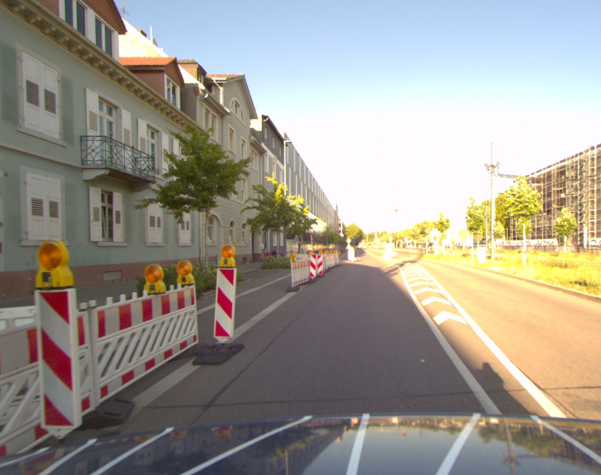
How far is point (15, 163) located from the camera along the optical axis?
11.3 metres

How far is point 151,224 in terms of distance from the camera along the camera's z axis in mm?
17213

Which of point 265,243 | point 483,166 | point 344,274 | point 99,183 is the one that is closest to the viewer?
point 99,183

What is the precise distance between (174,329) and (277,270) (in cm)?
1863

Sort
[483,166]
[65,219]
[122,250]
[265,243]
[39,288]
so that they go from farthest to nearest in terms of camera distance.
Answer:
[265,243] → [483,166] → [122,250] → [65,219] → [39,288]

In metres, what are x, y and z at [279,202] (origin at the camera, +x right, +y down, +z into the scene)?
(-1.13, -2.45, 24.46)

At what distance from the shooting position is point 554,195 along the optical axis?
6746 cm

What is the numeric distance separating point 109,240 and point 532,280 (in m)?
16.8

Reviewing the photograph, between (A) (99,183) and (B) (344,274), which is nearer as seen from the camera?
(A) (99,183)

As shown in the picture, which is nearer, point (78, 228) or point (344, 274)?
point (78, 228)

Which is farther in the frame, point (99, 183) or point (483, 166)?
point (483, 166)

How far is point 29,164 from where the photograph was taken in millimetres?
11698

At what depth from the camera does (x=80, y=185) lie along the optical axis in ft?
44.0

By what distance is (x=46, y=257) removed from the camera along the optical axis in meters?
12.1

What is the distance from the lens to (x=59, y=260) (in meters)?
12.5

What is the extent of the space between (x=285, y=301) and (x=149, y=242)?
9.24 metres

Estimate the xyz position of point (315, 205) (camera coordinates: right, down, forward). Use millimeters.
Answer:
(4170, -6994, 74324)

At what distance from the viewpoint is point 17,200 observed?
444 inches

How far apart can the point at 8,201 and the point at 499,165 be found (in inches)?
1058

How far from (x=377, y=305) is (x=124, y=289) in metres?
9.72

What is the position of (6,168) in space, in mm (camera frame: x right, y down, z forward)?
(-7854, -1880, 11069)

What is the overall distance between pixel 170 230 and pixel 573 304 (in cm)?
1784

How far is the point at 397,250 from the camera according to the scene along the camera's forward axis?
251 ft
